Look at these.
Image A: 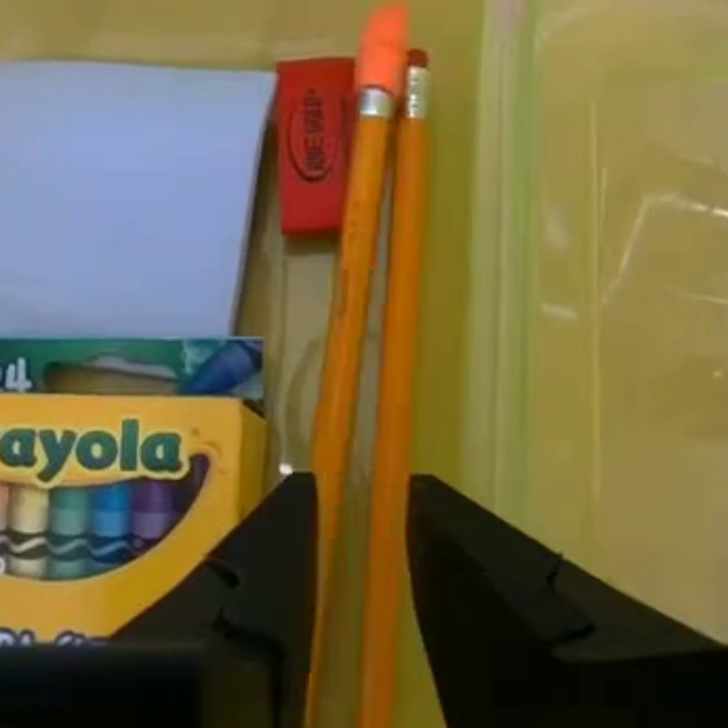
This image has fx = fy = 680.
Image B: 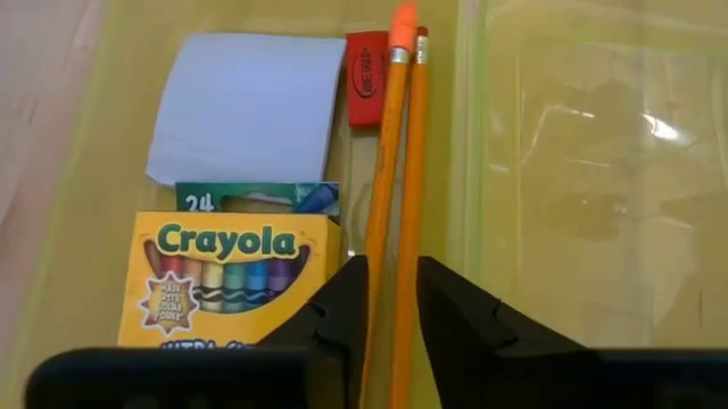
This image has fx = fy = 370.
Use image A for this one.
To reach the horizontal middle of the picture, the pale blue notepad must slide right.
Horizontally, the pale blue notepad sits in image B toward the left.
